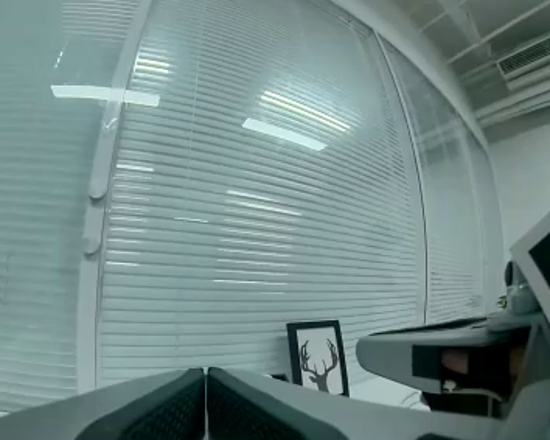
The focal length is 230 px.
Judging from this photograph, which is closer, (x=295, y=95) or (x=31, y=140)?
(x=31, y=140)

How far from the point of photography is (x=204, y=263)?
455 mm

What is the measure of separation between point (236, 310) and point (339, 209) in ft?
1.352

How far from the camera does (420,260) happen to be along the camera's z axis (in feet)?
3.074

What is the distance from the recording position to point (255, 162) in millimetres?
571

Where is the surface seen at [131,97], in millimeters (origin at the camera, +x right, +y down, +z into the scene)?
(-296, -285, 428)

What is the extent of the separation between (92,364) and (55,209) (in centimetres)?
29.5

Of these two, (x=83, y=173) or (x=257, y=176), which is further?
(x=257, y=176)

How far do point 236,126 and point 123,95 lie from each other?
272 millimetres

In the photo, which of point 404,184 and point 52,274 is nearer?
point 52,274

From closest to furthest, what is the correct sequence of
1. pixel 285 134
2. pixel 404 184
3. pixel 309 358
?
1. pixel 309 358
2. pixel 285 134
3. pixel 404 184

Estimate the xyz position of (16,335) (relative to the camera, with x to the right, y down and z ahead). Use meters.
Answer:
(-0.439, 0.199, 0.216)

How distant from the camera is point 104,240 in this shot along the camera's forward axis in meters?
0.349

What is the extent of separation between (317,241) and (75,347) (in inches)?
23.62

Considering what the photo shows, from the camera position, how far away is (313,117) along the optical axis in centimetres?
72.2

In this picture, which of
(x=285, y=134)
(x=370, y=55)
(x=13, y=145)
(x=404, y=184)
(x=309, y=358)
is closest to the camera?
(x=13, y=145)

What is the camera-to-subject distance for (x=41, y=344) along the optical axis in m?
0.240

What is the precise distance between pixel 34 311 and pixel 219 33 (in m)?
0.851

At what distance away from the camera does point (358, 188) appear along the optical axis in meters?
0.770

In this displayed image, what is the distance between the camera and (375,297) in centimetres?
73.6

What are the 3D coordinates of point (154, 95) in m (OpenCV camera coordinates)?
(-0.254, -0.294, 0.460)

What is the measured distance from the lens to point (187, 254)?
439mm

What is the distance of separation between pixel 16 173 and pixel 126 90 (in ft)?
0.970
